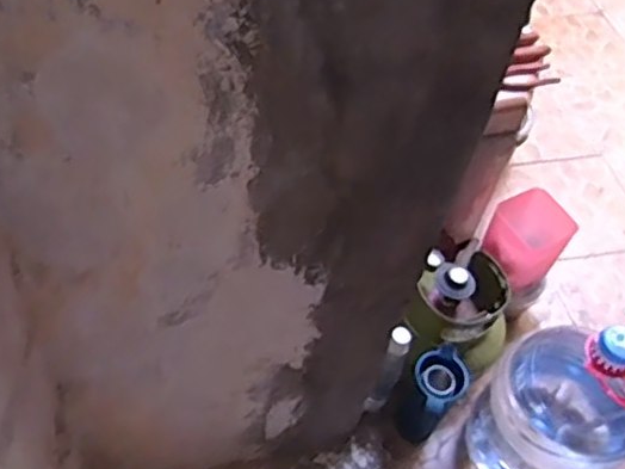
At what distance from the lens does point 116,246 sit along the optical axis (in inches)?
29.93

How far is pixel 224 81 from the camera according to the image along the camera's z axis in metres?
0.61

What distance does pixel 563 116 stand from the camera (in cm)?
207.7

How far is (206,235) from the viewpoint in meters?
0.78

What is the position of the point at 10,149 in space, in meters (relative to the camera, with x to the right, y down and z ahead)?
(-0.259, -0.072, 0.597)

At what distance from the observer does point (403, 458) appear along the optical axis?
4.931 ft

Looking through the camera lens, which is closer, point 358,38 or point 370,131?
point 358,38

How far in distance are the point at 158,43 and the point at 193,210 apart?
220 mm

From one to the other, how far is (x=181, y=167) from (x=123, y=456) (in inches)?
27.52

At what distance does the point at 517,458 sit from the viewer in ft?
4.31

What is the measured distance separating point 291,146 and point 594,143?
153.7cm

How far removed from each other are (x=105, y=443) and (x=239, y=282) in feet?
1.42

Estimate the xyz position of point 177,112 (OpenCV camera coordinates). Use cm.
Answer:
(-11.9, -10.6, 62.1)

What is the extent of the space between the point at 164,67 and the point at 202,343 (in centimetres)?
53.0

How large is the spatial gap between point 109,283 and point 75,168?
0.667 ft

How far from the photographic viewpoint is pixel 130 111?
23.86 inches

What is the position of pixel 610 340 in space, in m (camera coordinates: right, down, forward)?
(0.438, 0.156, 1.147)

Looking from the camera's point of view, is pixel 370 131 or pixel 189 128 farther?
pixel 370 131

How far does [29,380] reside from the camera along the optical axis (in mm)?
785

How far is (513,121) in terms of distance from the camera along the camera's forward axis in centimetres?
138.8
